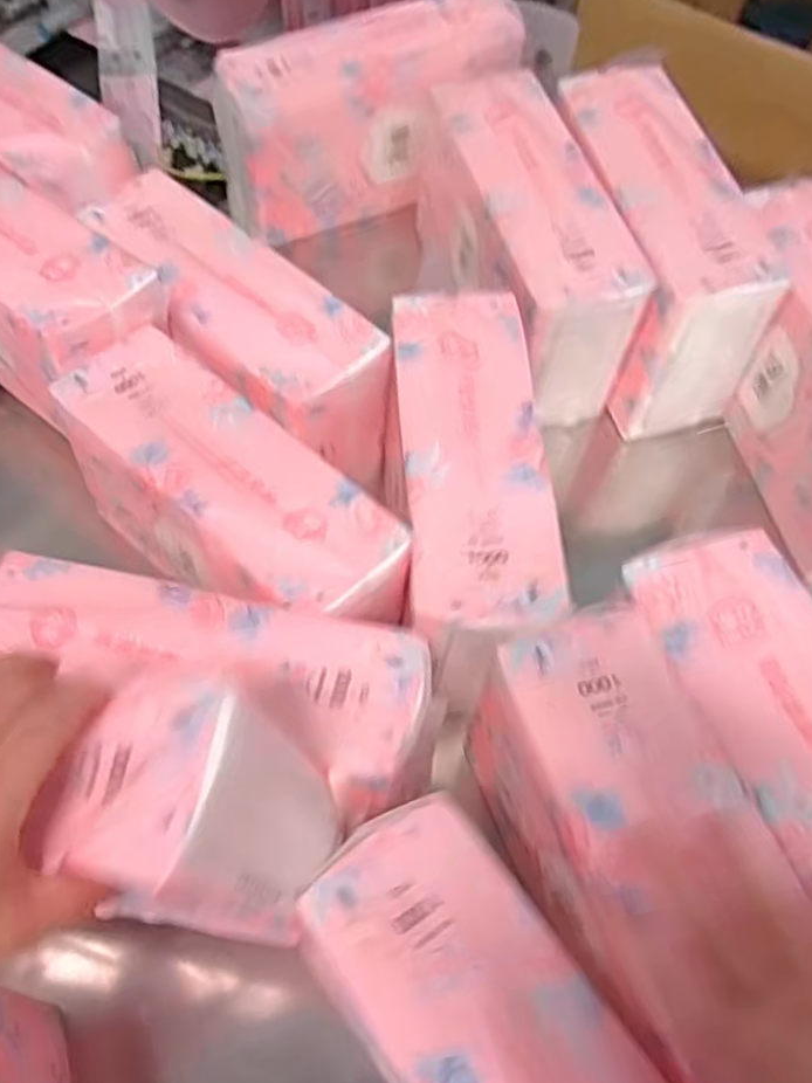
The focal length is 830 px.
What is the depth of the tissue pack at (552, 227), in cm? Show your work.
Edges: (432, 96), (608, 396)
True size ≈ 27.4 cm
Size in the image = √((608 - 432)² + (396 - 96)²) = 348 px
Distance from the camera = focal length × true size / size in the image = 830 × 27.4 / 348 = 65.4 cm
